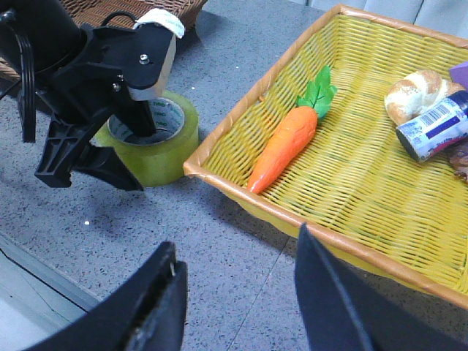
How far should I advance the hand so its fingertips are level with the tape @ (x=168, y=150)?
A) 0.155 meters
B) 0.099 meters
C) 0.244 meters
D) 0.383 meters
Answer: C) 0.244 meters
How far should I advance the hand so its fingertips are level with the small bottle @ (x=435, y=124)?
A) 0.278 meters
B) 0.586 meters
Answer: A) 0.278 meters
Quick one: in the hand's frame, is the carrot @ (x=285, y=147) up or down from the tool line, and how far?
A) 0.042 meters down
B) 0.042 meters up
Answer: A) 0.042 meters down
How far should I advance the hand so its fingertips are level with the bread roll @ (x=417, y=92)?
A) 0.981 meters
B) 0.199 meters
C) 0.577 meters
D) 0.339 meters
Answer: D) 0.339 meters
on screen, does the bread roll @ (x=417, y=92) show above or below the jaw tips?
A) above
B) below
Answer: A) above
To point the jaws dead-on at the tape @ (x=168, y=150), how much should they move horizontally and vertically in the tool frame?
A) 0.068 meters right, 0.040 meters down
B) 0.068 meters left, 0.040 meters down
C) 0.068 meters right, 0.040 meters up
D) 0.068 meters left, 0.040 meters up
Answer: B) 0.068 meters left, 0.040 meters down
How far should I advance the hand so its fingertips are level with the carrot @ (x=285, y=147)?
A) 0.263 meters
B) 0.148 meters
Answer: A) 0.263 meters
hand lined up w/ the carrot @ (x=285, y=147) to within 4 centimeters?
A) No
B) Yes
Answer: A) No
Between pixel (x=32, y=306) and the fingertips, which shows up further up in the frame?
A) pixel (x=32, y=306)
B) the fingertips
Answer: B) the fingertips
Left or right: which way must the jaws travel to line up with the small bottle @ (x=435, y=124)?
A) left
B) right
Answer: B) right
